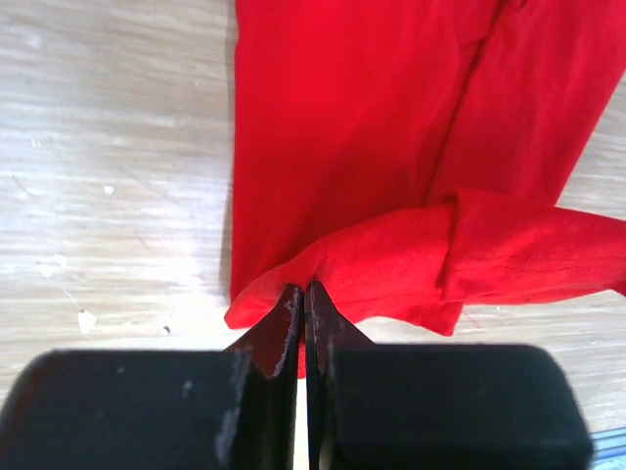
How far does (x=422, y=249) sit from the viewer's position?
0.585 feet

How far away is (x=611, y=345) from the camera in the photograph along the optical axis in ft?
1.39

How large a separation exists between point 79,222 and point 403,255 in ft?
0.56

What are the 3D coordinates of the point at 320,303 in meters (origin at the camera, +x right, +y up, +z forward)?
(0.002, -0.019, 0.112)

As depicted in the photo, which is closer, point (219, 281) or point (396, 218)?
point (396, 218)

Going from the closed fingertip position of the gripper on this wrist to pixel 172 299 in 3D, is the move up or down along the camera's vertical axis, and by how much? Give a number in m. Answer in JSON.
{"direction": "down", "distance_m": 0.021}

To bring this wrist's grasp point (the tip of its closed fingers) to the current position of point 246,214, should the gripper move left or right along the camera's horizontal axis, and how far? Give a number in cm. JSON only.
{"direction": "left", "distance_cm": 3.5}

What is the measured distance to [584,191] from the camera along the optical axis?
11.70 inches

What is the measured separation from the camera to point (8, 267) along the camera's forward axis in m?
0.21

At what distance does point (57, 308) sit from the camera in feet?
0.74

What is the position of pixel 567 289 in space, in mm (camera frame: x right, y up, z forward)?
(129, -27, 194)

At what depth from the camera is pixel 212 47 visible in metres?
0.18

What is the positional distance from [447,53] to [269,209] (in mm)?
130

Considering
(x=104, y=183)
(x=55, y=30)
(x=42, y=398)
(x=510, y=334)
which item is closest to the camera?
(x=42, y=398)

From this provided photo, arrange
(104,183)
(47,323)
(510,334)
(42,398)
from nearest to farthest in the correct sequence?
(42,398) → (104,183) → (47,323) → (510,334)

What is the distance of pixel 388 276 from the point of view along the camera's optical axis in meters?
0.18

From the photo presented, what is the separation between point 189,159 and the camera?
206 mm

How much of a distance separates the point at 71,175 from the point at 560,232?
0.788 feet

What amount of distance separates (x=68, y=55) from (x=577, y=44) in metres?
0.27

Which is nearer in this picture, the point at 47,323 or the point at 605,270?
the point at 605,270

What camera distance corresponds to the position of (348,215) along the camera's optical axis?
23.5 cm

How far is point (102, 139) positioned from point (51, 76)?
0.03 meters

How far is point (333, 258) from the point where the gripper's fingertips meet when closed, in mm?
17

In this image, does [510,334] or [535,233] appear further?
[510,334]

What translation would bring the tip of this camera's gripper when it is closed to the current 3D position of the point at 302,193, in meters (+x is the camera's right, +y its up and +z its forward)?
(-0.003, 0.044, 0.075)

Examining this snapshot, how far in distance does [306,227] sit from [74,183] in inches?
4.97

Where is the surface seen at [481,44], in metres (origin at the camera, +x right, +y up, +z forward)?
(0.094, 0.108, 0.214)
